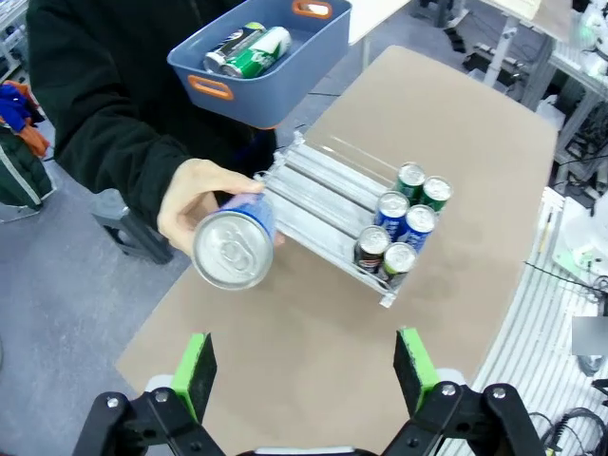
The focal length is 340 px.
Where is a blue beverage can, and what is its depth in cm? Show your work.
Location: (393, 204)
Endpoints: (376, 212), (405, 218)
Apparent size = √((405 - 376)² + (218 - 212)²) = 30 px
Actual size ≈ 5.0 cm
Distance = focal length × actual size / apparent size = 340 × 5.0 / 30 = 56.7 cm
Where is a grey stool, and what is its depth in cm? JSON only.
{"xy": [136, 239], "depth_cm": 143.3}
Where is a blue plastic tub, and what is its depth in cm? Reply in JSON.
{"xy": [258, 102], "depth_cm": 42.5}
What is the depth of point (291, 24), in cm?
56.7
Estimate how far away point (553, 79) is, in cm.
173.2
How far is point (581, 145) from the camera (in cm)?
154.6
